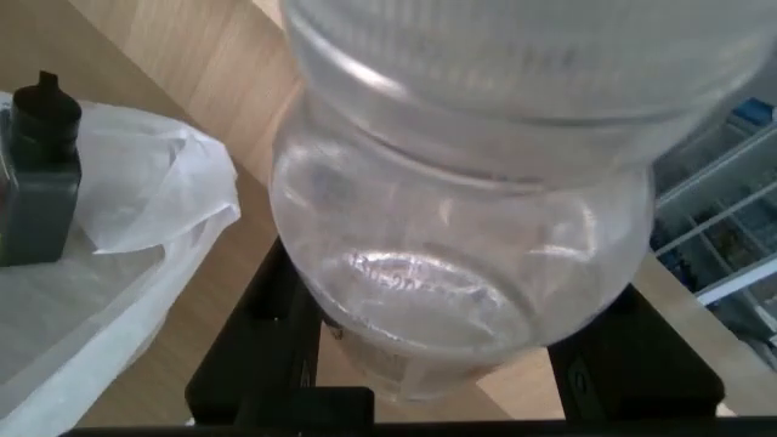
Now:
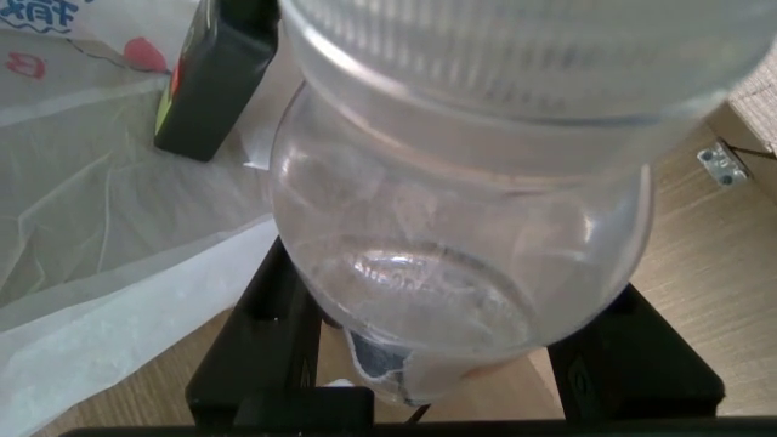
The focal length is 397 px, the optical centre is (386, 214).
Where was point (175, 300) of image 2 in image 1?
[58, 404]
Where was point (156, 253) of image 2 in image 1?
[35, 357]
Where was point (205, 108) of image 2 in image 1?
[36, 230]
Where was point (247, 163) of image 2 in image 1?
[95, 249]
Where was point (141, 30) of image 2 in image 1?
out of view
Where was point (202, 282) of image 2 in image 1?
[75, 384]
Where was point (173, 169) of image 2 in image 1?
[26, 280]
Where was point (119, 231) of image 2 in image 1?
out of view
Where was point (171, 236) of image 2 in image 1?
[45, 338]
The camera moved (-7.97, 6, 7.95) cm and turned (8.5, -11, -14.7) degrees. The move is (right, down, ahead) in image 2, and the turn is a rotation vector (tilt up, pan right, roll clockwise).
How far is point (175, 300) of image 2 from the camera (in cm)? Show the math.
In image 1: (58, 404)
Lens distortion: small
Corrected for the turn = (58, 404) rotated by (-8.5, 11, 14.7) degrees = (114, 372)
Parallax in y = 372 - 300 = 72 px
Pixels from centre = 372 - 214 = 158 px
Depth = (focal length * move down - pixels from centre * move ahead) / parallax = (397 * 6 - 158 * 7.95) / 72 = (2382 - 1256.1) / 72 = 1125.9 / 72 = 15.6 cm
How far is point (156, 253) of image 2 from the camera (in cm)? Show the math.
In image 1: (35, 357)
Lens distortion: small
Corrected for the turn = (35, 357) rotated by (-8.5, 11, 14.7) degrees = (112, 323)
Parallax in y = 323 - 253 = 70 px
Pixels from centre = 323 - 214 = 109 px
Depth = (focal length * move down - pixels from centre * move ahead) / parallax = (397 * 6 - 109 * 7.95) / 70 = (2382 - 866.55) / 70 = 1515.45 / 70 = 21.6 cm
